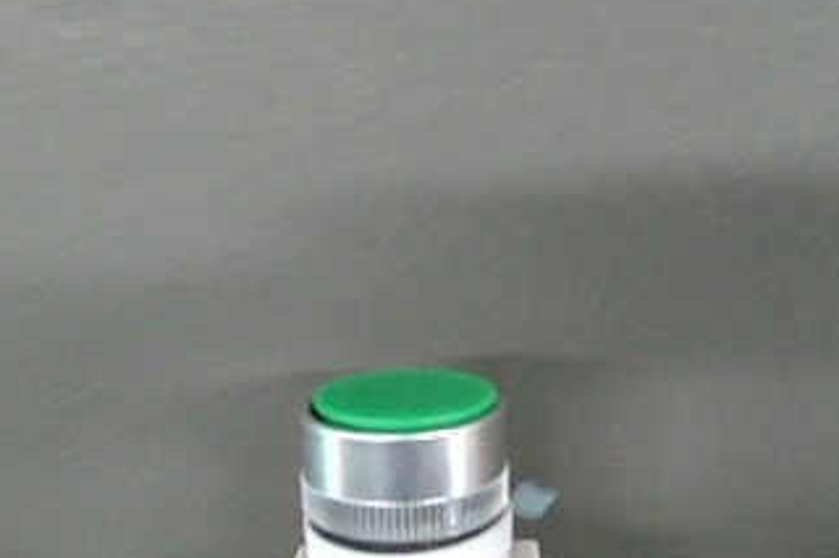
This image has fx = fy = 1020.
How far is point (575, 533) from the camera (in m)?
0.18
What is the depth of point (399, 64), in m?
0.16
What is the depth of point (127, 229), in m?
0.16
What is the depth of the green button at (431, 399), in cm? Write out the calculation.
True span ~ 2.4 cm
Opposite edges: (313, 399), (496, 399)
Span in the image = 496 - 313 = 183 px
Distance from the camera = focal length * true span / span in the image = 1020 * 2.4 / 183 = 13.4 cm
